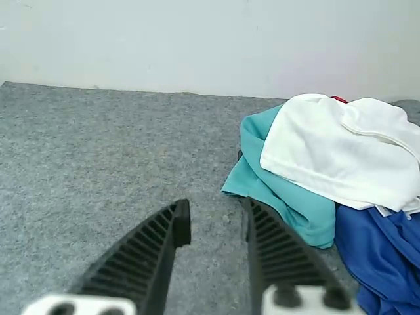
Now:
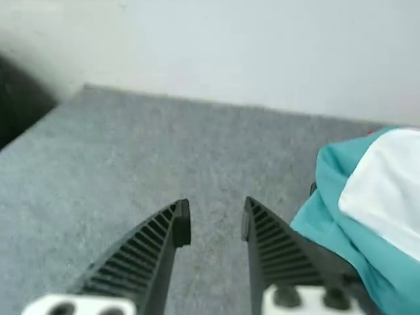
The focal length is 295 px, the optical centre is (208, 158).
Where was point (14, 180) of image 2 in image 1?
out of view
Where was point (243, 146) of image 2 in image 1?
[176, 127]
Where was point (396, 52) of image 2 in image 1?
[296, 37]
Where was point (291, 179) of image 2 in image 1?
[221, 150]
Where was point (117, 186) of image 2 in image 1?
[55, 175]
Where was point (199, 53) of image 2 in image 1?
[125, 44]
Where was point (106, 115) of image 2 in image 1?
[34, 110]
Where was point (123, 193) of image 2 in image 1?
[62, 180]
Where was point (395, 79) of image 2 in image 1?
[298, 60]
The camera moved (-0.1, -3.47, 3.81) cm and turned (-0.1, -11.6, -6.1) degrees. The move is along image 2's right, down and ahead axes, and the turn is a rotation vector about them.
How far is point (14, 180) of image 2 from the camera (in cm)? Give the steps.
Same point in image 1: out of view, so can't triangulate
Depth: about 42.4 cm
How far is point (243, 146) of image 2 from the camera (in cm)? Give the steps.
Same point in image 1: (176, 127)
Lens distortion: small
Without the rotation = (176, 127) rotated by (0.1, 11.6, 6.1) degrees = (239, 126)
Parallax in y = 126 - 146 = -20 px
Pixels from centre = 126 - 158 = -32 px
Depth = (focal length * move down - pixels from centre * move ahead) / parallax = (295 * (-3.47) - (-32) * 3.81) / (-20) = (-1023.65 - (-121.92)) / (-20) = -901.73 / (-20) = 45.1 cm
